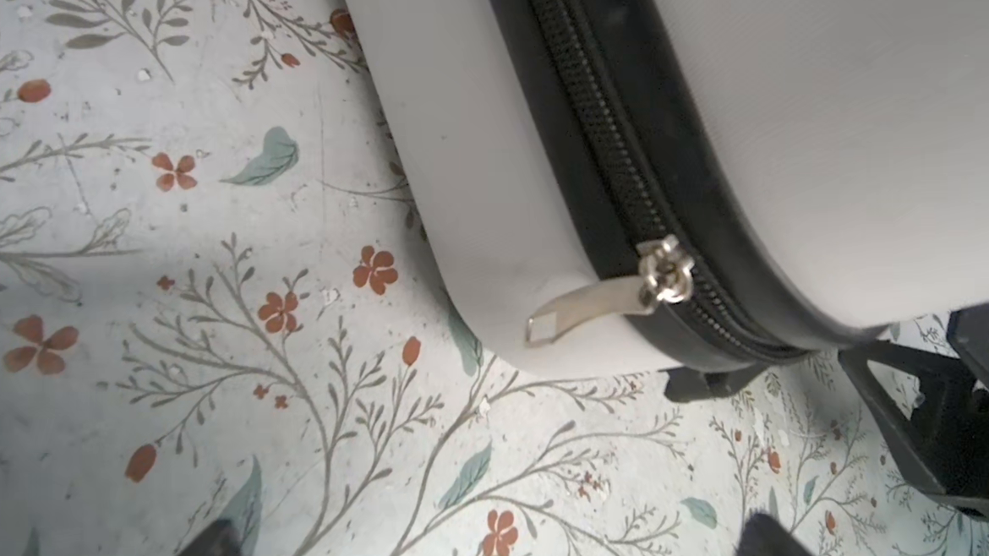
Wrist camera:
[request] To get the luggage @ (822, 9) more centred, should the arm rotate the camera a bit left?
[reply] no
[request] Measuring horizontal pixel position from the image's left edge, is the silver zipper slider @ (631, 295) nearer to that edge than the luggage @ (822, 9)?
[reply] yes
